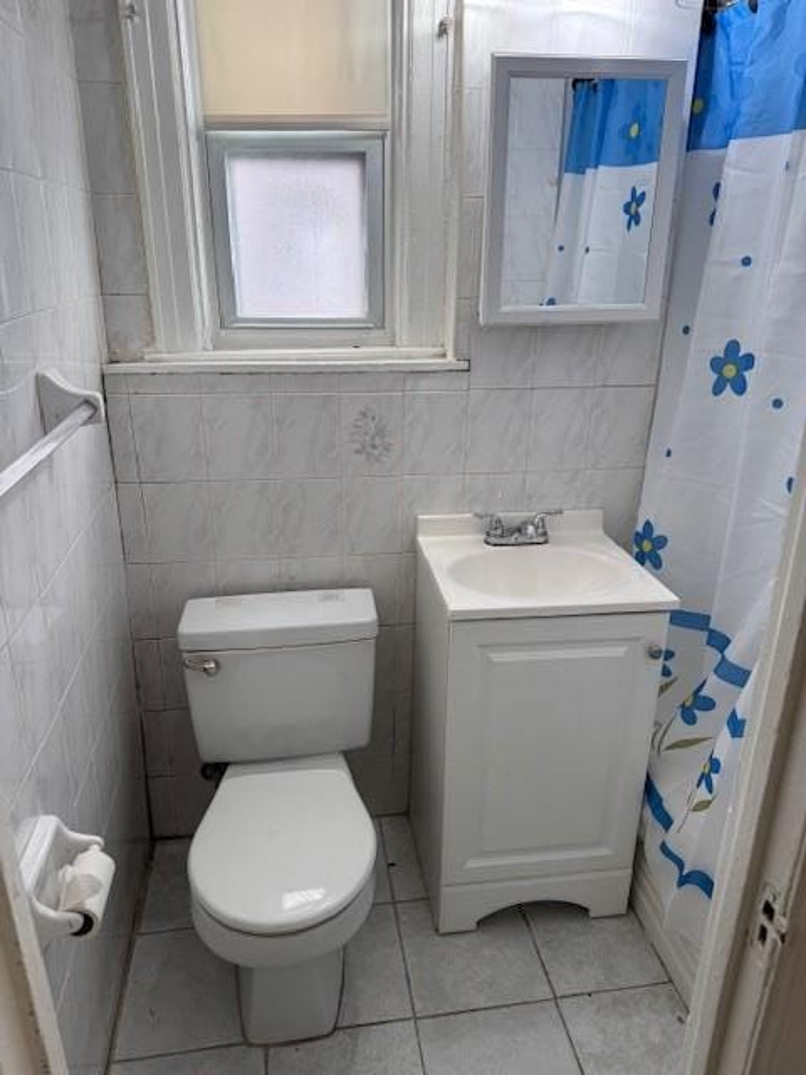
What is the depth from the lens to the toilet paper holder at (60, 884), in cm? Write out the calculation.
Edges: (55, 816), (55, 938)
Physical span across the line of sight ≈ 16.1 cm
Apparent span = 938 - 816 = 122 px
Focal length ≈ 810 px
Distance = focal length · physical span / apparent span = 810 · 16.1 / 122 = 106.9 cm
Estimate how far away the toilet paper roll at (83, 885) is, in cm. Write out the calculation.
Edges: (98, 845), (73, 936)
Physical span across the line of sight ≈ 12.5 cm
Apparent span = √((98 - 73)² + (936 - 845)²) = 94 px
Distance = focal length · physical span / apparent span = 810 · 12.5 / 94 = 107.7 cm
